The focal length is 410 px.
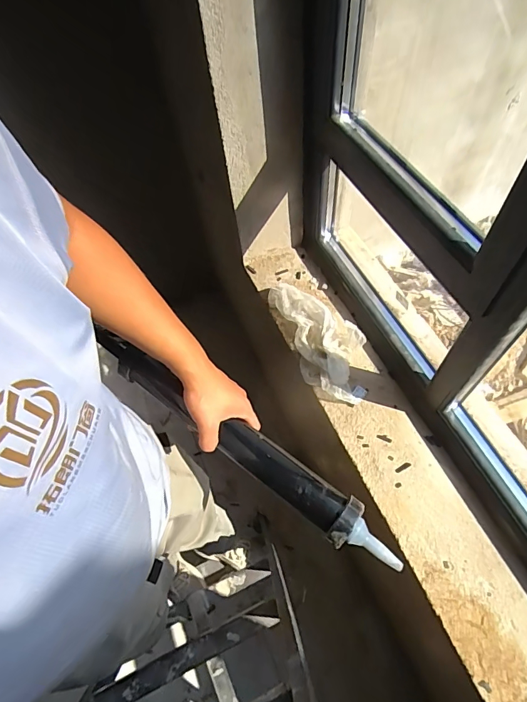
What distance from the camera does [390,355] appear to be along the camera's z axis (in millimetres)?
1073

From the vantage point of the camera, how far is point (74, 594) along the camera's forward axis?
29.8 centimetres

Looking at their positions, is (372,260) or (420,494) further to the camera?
(372,260)

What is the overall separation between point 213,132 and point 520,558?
116.5cm

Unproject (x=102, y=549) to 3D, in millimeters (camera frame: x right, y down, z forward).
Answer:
(-122, 151, 313)

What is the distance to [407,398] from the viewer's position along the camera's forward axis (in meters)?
1.030

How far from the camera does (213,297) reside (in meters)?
2.009

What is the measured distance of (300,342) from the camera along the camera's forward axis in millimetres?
1101

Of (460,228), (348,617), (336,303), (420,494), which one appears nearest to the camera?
(460,228)

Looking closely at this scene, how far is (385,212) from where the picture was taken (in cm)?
83.9

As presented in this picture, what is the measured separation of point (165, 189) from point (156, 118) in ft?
1.545

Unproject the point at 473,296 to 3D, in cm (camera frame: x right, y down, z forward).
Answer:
(35.2, -9.1, 68.7)

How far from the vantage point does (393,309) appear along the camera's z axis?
45.84 inches

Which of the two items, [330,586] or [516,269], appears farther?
[330,586]

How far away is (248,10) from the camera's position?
774 millimetres

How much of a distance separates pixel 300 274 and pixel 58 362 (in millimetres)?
1092

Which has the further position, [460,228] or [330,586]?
[330,586]

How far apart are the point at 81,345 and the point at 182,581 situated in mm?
1185

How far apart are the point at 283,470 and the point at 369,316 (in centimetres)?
69.4

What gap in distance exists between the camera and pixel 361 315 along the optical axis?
1.143 meters

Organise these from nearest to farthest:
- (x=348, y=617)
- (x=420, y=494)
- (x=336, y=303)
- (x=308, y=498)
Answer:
(x=308, y=498), (x=420, y=494), (x=336, y=303), (x=348, y=617)

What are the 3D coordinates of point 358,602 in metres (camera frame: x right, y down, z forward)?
(0.323, 0.859, 1.398)

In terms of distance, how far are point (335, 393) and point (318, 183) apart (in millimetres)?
554
